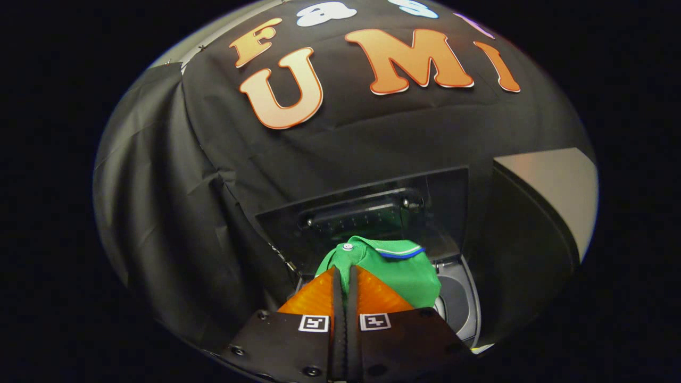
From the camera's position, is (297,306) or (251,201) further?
(251,201)

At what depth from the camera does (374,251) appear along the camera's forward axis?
0.16 m

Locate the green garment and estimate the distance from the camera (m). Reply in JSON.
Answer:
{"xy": [396, 269], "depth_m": 0.142}

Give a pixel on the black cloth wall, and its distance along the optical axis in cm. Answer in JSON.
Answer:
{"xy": [372, 143], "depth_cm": 52.9}

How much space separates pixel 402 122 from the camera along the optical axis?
0.47m

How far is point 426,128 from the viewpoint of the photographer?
1.541 feet

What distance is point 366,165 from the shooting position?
57.2 cm

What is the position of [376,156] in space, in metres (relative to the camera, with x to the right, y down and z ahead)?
(0.102, -0.143, 0.549)

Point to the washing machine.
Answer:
(461,303)

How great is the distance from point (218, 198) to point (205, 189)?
3.12 inches

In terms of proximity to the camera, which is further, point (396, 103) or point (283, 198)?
point (283, 198)

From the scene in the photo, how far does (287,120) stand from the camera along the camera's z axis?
0.52 meters

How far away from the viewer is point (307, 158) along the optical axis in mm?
590

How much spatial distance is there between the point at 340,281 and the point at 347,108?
1.718ft

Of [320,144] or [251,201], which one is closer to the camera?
[320,144]

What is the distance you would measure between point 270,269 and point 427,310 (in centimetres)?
87.4

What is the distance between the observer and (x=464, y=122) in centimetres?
42.3

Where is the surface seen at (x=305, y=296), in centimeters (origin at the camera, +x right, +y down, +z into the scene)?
(-2.6, 7.7, 9.1)

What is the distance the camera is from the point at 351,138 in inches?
20.79

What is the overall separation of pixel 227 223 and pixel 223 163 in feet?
1.01
